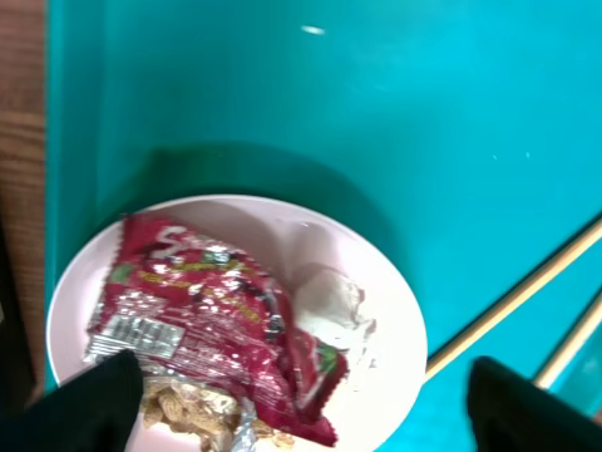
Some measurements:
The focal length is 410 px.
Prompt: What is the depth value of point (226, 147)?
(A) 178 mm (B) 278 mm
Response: A

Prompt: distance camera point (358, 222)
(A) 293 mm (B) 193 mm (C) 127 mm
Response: B

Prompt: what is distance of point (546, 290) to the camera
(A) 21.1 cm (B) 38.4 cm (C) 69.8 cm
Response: A

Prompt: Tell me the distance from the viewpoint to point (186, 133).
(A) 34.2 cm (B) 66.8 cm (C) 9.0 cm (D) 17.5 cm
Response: D

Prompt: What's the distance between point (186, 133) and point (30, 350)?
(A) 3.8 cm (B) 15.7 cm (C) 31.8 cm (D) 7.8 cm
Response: B

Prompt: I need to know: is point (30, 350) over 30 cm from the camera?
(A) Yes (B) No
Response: B

